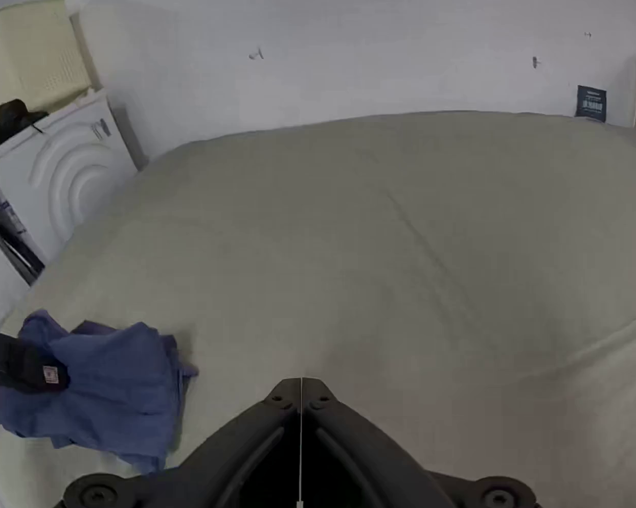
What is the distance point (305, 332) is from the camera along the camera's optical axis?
293 millimetres

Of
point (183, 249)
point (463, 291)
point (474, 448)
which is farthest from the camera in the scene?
point (183, 249)

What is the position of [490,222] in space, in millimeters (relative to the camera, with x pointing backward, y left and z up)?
(-366, -245, 44)

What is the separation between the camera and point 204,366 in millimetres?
277

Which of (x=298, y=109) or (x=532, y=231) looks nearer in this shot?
(x=532, y=231)

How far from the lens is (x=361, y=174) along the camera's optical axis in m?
0.535

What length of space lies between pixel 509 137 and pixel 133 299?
2.870ft

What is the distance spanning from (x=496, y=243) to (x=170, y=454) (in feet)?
1.436

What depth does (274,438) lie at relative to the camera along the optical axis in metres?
0.068

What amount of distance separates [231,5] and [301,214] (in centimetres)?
85.6

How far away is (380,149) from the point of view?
621 mm

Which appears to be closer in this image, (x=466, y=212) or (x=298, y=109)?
(x=466, y=212)

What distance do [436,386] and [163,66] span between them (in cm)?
126.1

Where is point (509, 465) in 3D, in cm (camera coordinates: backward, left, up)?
(-15.4, -15.1, -16.3)

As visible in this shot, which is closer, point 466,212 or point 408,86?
point 466,212

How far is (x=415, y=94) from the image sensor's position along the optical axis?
872mm

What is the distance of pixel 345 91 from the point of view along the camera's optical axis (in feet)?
2.952

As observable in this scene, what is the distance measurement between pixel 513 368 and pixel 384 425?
12.9 centimetres

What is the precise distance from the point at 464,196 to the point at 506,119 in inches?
21.68

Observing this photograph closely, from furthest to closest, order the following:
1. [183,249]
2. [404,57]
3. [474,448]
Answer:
1. [404,57]
2. [183,249]
3. [474,448]

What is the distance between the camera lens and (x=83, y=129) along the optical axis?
0.738 metres

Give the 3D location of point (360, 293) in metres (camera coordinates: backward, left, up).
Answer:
(-0.316, -0.047, -0.044)

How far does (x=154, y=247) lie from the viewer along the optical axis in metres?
0.470
